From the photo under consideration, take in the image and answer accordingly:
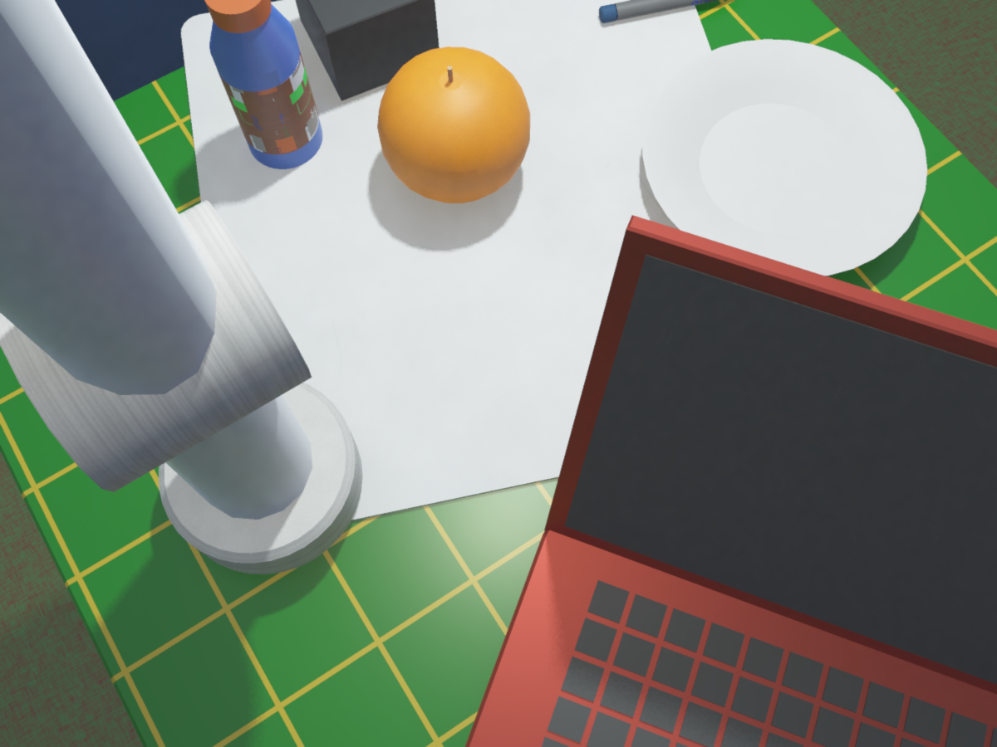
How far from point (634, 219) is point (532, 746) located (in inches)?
9.92

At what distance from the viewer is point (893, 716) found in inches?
18.04

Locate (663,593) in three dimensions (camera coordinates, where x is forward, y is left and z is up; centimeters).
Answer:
(48.1, -7.9, -10.6)

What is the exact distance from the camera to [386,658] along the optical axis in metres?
0.483

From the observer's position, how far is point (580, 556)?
1.602 feet

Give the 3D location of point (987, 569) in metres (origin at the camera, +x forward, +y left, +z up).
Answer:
(0.401, -0.196, -0.079)

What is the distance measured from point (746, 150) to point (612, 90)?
0.290 ft

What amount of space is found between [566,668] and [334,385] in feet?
0.619

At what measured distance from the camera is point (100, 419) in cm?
31.4

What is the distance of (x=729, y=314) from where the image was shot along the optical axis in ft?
1.150

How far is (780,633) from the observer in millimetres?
474

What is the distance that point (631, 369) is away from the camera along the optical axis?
0.388 metres

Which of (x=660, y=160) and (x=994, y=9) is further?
(x=994, y=9)

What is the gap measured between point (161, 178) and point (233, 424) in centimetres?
27.1

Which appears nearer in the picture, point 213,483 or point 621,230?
point 213,483

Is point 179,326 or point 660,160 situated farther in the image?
point 660,160

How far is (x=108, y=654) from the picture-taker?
0.484 metres
